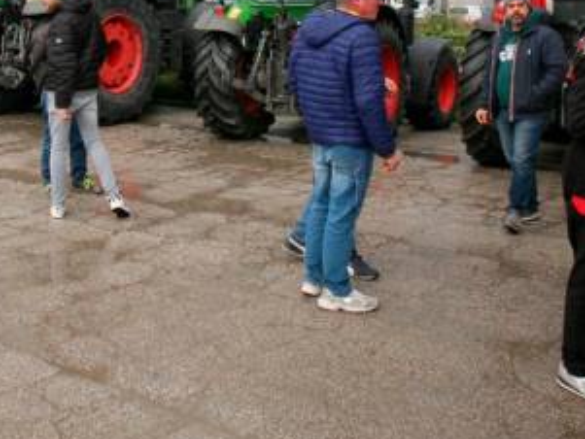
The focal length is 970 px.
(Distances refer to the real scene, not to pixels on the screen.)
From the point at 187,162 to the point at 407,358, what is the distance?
4.81m

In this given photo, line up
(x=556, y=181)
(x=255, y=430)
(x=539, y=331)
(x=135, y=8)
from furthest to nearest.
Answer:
(x=135, y=8), (x=556, y=181), (x=539, y=331), (x=255, y=430)

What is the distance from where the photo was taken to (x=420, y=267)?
5690 mm

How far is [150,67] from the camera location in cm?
1118

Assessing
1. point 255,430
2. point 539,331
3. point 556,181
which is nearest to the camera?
point 255,430

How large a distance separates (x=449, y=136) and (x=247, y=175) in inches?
129

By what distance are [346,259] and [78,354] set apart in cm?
141

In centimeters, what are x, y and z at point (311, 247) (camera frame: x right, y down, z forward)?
(9, 14, 500)

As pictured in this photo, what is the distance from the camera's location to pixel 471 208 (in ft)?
23.6

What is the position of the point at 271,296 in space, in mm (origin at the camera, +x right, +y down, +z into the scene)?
(-116, 387, 5016)

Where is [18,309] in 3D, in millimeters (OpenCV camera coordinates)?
(-1330, 446, 4637)

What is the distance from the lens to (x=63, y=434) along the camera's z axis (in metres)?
3.42

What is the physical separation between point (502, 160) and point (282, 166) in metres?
1.88

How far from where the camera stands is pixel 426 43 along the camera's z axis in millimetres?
11081

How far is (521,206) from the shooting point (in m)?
6.57

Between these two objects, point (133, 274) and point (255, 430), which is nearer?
point (255, 430)

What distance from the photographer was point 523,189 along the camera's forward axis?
21.5 ft

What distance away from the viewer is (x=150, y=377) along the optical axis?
12.9 ft

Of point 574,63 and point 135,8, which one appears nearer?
point 574,63

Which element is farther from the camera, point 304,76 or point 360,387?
point 304,76

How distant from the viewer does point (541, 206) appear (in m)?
7.29

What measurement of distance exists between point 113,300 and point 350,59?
1.66 metres

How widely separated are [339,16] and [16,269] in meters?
2.24
